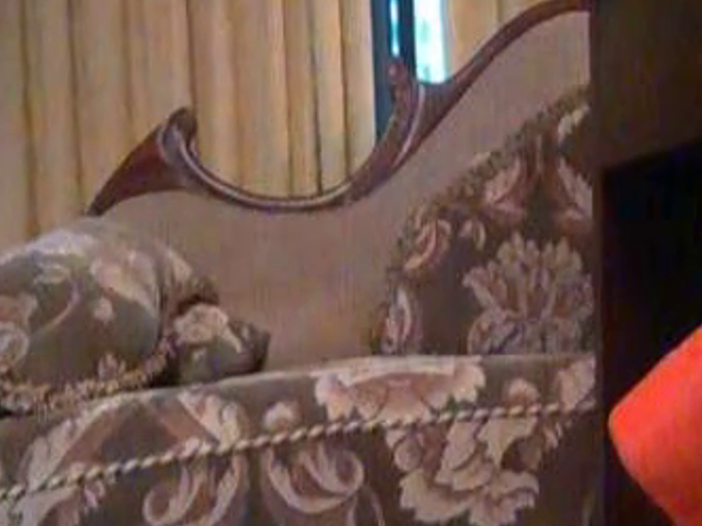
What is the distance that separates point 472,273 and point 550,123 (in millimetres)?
344

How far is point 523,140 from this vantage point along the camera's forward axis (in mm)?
1596

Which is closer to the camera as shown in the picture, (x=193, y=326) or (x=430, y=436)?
(x=430, y=436)

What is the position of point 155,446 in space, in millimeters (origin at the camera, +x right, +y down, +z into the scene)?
(-253, 183, 925)

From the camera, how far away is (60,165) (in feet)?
8.291

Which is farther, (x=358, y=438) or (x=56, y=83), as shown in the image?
(x=56, y=83)

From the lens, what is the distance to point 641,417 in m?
0.291

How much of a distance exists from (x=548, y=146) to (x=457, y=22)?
929 millimetres

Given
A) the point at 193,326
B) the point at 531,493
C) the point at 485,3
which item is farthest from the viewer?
the point at 485,3

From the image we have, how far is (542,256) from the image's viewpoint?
58.90 inches

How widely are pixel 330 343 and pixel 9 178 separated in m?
1.433

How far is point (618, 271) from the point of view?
561 millimetres

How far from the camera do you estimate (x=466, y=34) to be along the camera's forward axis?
239.3cm

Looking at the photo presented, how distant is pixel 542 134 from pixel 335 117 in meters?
0.982

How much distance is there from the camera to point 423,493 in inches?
34.61

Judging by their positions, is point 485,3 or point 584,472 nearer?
point 584,472

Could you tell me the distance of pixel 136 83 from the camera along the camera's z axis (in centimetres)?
248.5

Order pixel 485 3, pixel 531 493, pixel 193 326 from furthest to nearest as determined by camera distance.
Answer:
pixel 485 3 > pixel 193 326 > pixel 531 493

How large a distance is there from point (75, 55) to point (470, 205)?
157.1 centimetres

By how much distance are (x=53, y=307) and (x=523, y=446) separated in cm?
71.8

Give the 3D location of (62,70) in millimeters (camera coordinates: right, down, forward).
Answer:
(-965, -482, 2495)

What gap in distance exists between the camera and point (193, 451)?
0.916 m

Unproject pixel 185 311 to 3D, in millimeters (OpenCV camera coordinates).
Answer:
(-369, 86, 1608)
